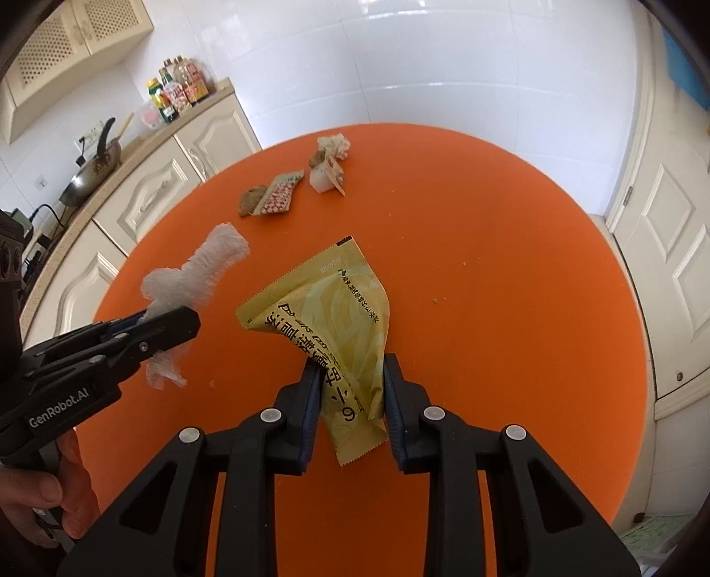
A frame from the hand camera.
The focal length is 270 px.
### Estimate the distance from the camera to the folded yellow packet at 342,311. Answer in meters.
0.11m.

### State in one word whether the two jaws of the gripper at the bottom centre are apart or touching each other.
Apart

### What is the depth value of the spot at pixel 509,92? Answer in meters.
0.69m.

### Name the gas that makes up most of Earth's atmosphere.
Nitrogen

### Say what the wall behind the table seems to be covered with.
The wall seems to be covered with glossy ceramic tiles.

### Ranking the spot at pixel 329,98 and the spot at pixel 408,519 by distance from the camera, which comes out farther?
The spot at pixel 329,98.

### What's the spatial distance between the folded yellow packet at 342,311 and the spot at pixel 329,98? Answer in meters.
1.13m.

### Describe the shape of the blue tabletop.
The tabletop is orange, and it's rounded.

